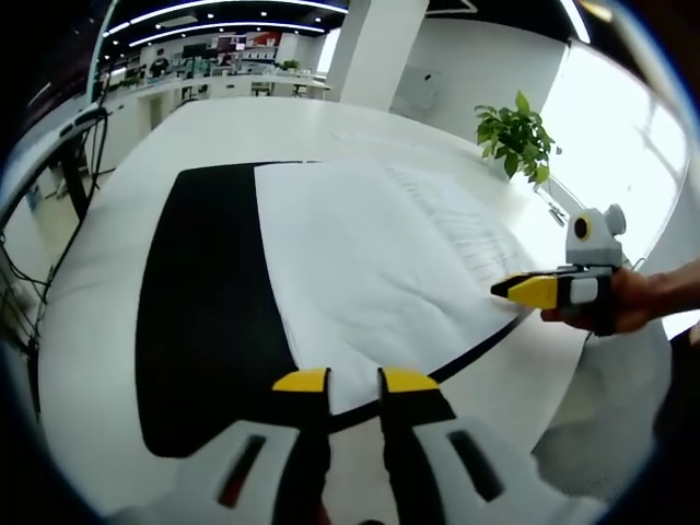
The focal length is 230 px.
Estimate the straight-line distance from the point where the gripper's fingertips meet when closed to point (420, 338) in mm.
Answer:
62

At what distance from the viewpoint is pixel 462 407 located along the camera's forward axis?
0.128 meters

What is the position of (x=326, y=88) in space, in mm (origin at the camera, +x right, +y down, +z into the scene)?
(-261, -1758, 1829)

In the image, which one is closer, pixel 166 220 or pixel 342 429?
pixel 342 429

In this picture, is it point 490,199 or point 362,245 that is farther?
point 490,199

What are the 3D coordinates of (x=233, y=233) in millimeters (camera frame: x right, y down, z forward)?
(-106, -26, 185)

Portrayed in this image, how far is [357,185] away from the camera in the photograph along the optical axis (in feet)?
0.945

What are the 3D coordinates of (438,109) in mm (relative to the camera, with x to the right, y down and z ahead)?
(1147, -2042, 2440)

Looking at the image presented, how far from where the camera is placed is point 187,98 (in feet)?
10.851

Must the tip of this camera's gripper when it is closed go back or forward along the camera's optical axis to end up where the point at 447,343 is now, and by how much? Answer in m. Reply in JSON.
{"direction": "forward", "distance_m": 0.042}

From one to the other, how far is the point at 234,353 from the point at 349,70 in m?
2.912

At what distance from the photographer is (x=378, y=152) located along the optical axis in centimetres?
43.4

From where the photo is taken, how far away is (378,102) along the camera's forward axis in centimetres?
243.5

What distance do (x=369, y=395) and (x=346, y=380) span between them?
0.056 ft

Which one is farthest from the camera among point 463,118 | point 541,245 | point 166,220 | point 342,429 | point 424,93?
point 424,93

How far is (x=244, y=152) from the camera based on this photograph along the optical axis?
0.303 meters

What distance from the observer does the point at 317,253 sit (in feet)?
0.629

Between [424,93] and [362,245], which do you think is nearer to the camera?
[362,245]

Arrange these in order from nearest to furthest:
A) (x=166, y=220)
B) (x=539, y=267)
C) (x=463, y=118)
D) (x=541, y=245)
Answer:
1. (x=166, y=220)
2. (x=539, y=267)
3. (x=541, y=245)
4. (x=463, y=118)

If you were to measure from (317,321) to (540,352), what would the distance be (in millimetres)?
243

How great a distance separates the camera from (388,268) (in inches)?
7.77

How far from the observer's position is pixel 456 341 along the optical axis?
16.0 cm

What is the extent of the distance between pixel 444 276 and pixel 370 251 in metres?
0.075

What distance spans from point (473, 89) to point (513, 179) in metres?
2.138

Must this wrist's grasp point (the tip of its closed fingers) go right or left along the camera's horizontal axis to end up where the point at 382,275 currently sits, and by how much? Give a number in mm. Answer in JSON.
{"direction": "right", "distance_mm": 21}

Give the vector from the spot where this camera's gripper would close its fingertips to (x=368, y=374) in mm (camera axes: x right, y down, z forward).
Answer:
(6, 11, 16)

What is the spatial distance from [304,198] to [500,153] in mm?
823
